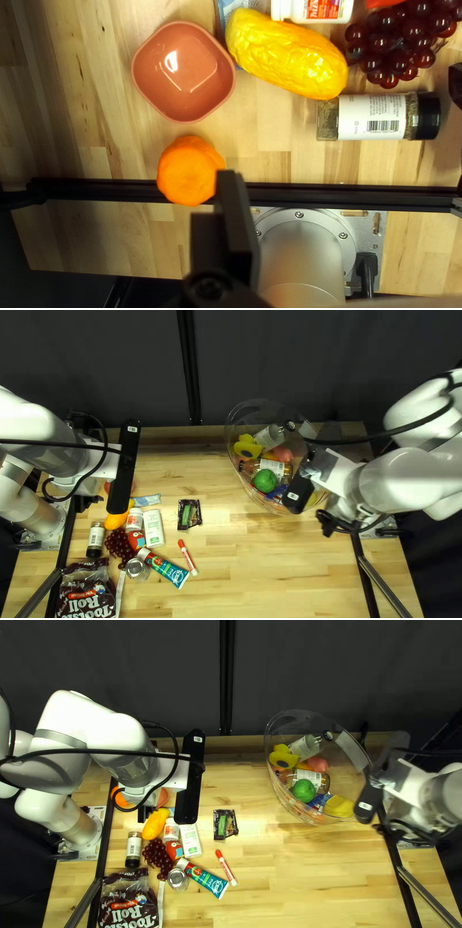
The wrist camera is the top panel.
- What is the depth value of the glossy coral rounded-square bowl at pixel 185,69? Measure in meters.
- 0.518 m
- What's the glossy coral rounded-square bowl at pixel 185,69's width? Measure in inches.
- 3.8 in
